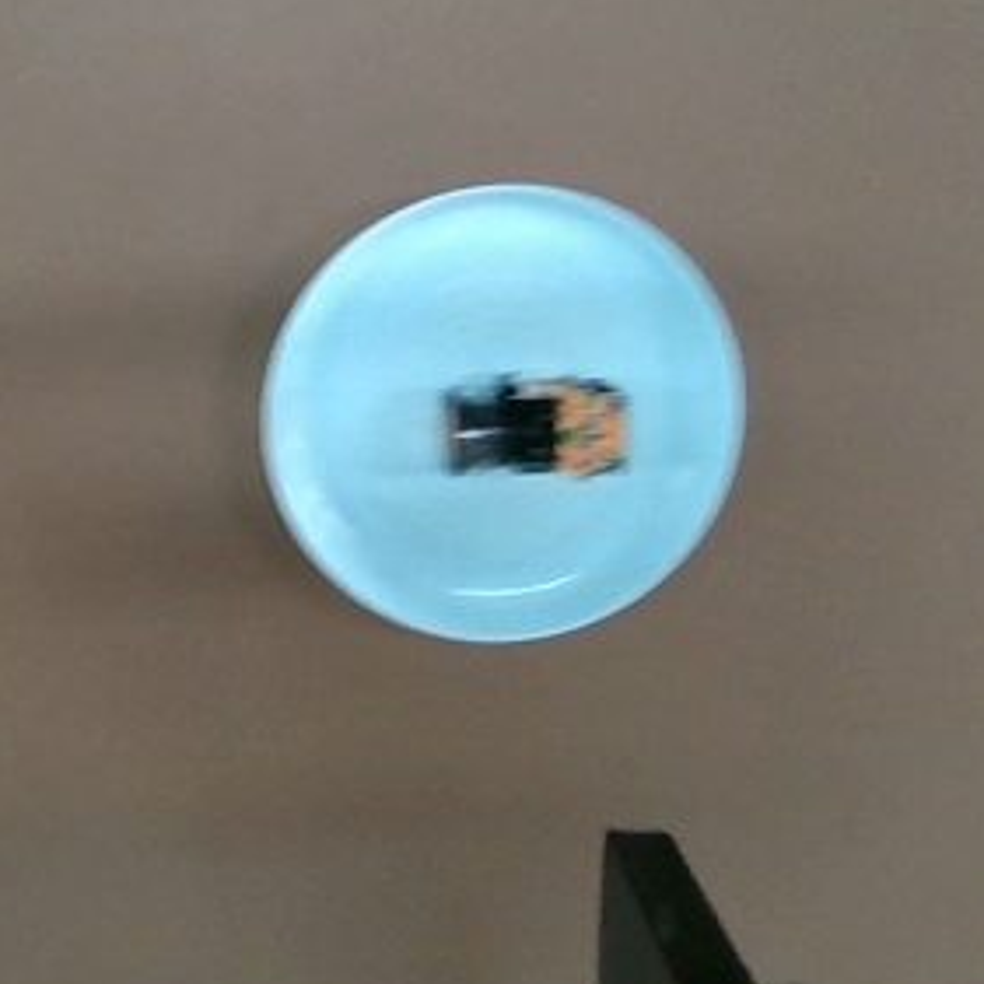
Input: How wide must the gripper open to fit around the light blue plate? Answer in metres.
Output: 0.188
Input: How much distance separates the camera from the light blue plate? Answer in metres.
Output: 0.533
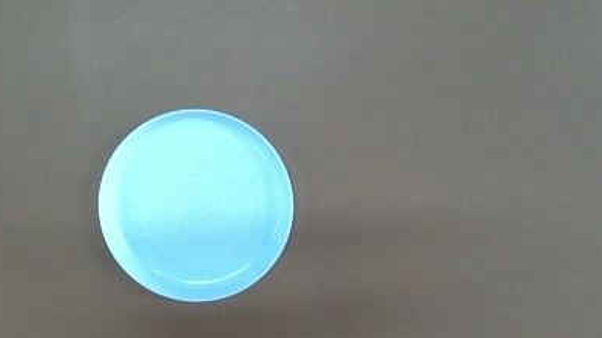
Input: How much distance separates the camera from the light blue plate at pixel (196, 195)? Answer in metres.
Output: 0.578
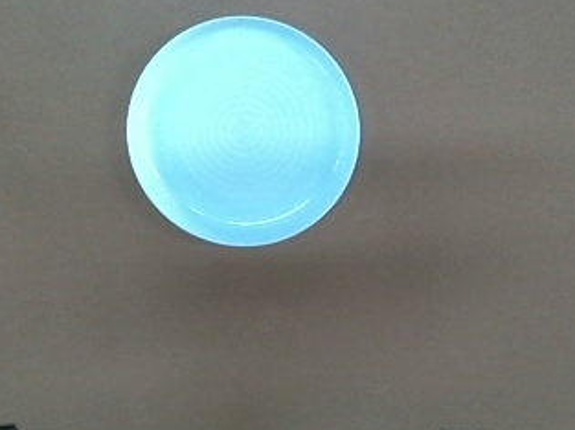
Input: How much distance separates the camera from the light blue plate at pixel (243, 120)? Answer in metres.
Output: 0.576
